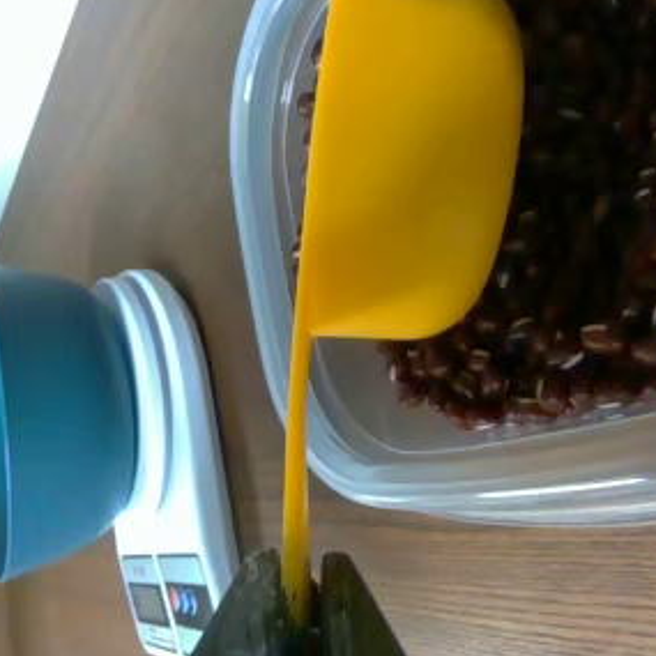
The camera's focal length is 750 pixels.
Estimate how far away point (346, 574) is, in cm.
8.4
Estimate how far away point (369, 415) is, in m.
0.161
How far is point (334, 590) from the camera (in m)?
0.079
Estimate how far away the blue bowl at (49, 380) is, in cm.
37.1
